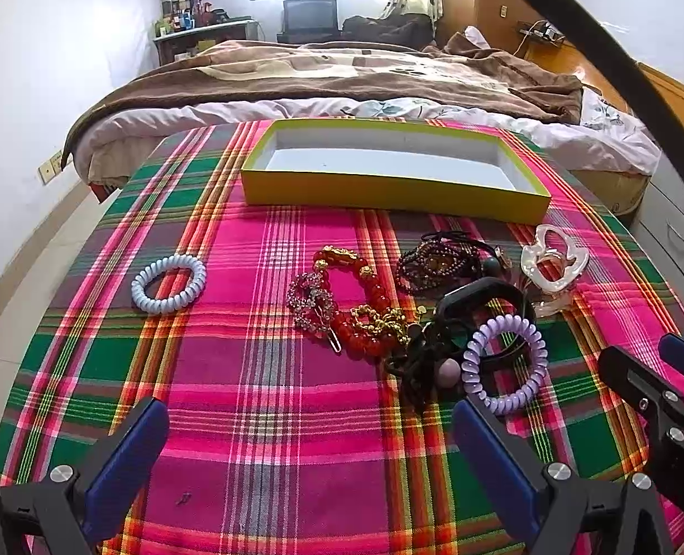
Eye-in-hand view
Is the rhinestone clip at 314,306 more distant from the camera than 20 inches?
no

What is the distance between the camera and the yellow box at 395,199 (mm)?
282

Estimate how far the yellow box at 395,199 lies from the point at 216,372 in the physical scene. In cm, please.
19.7

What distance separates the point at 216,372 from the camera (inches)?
6.7

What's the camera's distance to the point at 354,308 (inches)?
8.1

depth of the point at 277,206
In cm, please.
29.2

